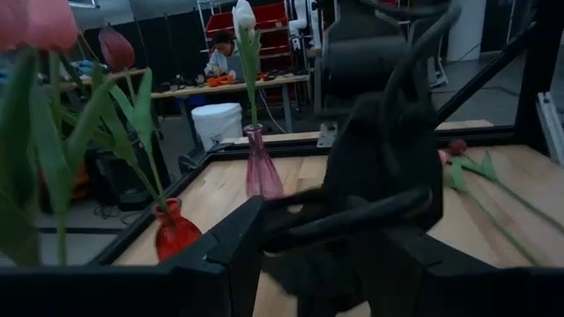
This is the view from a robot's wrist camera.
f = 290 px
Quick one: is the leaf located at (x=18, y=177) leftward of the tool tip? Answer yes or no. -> Yes.
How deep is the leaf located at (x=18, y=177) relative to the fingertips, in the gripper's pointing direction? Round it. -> 1 inch.
